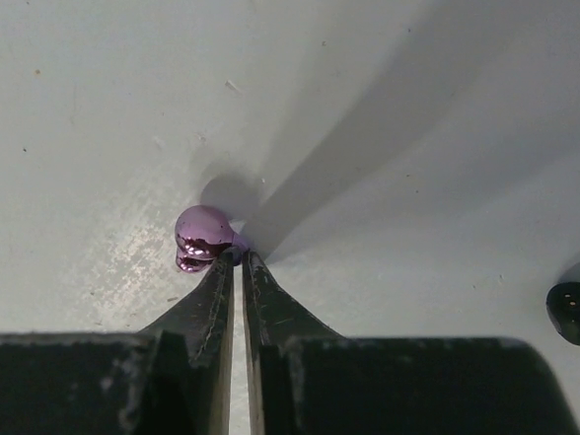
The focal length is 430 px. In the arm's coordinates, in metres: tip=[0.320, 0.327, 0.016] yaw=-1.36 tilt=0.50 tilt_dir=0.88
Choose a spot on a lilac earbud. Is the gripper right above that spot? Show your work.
Lilac earbud: pixel (206, 236)
Going straight down, the gripper lands at: (241, 256)
Error right in the image ≈ -0.010 m
Error up in the image ≈ 0.010 m
Image right, in the arm's axes = (cos(yaw), sin(yaw)) = (cos(-1.36), sin(-1.36)) = (0.209, -0.978)
Image up, in the arm's axes = (-sin(yaw), cos(yaw)) = (0.978, 0.209)
Move = error right * image right + error up * image up = -0.010 * (0.209, -0.978) + 0.010 * (0.978, 0.209) = (0.008, 0.012) m
New position = tip + move = (0.320, 0.327) + (0.008, 0.012) = (0.328, 0.339) m
Length of the move = sqrt(0.008^2 + 0.012^2) = 0.014 m
Lined up (within 0.02 m)? 0.014 < 0.02, so yes
